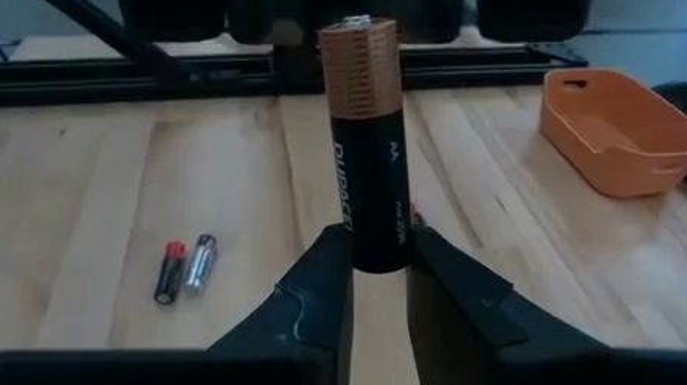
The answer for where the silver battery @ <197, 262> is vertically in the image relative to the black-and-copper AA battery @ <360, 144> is down.
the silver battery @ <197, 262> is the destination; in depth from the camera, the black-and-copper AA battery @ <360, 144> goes farther
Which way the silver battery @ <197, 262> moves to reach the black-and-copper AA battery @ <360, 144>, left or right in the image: right.
